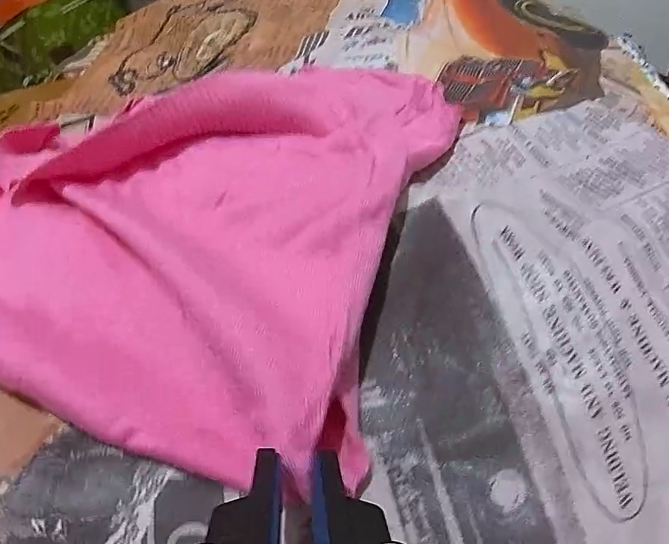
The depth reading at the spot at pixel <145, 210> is 8 inches.
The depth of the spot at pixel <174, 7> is 24 inches.
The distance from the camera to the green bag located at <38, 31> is 44 inches.
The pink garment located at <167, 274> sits 7 inches from the camera.
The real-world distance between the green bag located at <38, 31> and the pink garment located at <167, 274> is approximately 58 inches.
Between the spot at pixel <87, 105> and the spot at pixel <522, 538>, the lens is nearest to the spot at pixel <522, 538>.
